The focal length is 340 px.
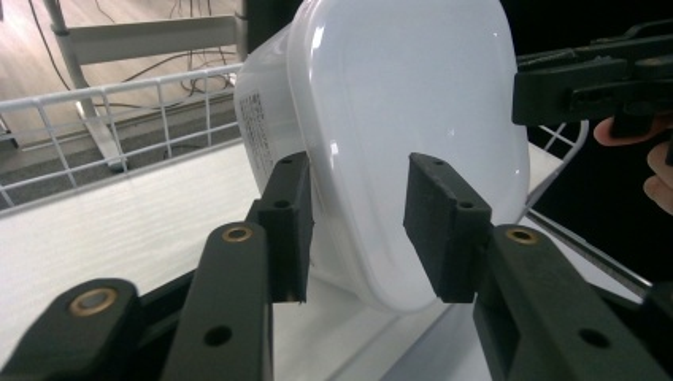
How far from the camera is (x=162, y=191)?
19.3 cm

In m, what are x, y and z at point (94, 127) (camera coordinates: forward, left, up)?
(1.438, 1.014, 0.262)

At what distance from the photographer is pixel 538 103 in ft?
0.466

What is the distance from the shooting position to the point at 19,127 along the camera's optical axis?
1396mm

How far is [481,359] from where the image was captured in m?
0.357

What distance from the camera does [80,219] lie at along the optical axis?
171mm

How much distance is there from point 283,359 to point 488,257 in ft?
0.940

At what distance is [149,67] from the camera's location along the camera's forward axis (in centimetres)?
182.1

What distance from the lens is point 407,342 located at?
0.340 metres

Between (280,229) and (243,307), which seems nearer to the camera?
(243,307)

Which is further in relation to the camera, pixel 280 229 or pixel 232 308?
pixel 280 229

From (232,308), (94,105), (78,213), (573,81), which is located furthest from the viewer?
(94,105)

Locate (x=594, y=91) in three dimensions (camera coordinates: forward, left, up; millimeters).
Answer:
(134, -102, 39)

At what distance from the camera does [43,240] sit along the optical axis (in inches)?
6.36

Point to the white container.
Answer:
(411, 119)

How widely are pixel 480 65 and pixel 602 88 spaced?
0.062m

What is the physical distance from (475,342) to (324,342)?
16.9 centimetres

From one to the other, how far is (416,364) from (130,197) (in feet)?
0.990
